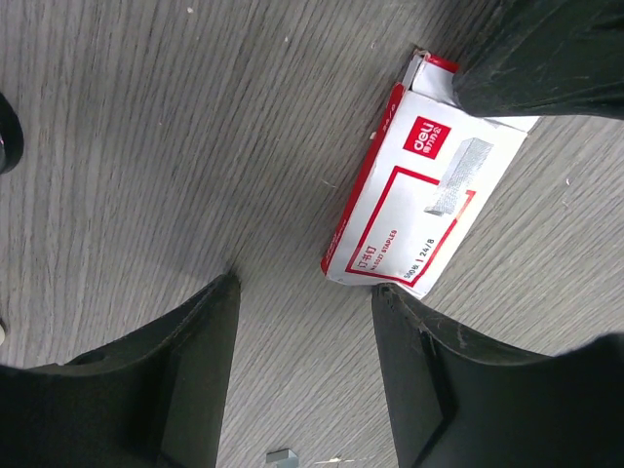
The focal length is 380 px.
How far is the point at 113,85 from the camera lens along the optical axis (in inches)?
4.31

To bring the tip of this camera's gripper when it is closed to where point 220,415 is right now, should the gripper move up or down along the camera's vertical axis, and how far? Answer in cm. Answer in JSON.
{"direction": "down", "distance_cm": 3.7}

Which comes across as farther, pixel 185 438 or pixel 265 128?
pixel 265 128

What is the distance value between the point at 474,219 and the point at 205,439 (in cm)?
10.1

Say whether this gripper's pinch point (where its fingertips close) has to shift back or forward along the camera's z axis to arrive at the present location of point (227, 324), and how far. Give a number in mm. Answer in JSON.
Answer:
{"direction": "back", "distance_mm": 23}

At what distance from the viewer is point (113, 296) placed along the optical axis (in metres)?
0.156

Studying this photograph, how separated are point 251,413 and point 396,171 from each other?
157 millimetres

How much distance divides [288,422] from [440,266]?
132mm

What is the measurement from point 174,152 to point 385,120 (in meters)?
0.066

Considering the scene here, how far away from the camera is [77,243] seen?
0.462 feet

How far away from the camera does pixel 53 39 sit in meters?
0.103

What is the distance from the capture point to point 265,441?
0.220 metres

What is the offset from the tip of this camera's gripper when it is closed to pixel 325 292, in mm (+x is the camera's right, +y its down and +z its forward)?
(8, 5, 5)

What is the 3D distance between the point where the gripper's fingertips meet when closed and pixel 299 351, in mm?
43

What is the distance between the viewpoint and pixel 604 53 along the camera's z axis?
6.4cm

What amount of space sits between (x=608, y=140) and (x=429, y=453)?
10.8 centimetres

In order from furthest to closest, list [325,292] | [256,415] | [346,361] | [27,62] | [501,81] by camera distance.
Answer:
[256,415] → [346,361] → [325,292] → [27,62] → [501,81]

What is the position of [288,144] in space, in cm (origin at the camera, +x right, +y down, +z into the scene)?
(-0.8, -2.8, 11.9)

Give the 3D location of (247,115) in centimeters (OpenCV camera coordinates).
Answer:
(-2.0, -3.6, 11.4)

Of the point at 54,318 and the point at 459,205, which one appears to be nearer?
the point at 459,205

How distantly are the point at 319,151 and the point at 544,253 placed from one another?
9.4 centimetres

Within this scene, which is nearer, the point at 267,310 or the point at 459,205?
the point at 459,205

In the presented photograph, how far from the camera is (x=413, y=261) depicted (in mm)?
131

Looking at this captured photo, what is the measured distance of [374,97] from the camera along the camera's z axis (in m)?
0.111

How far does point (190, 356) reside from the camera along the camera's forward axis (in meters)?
0.088

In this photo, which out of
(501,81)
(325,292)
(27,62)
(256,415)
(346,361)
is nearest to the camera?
(501,81)

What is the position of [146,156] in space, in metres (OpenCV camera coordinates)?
(-0.053, -0.025, 0.122)
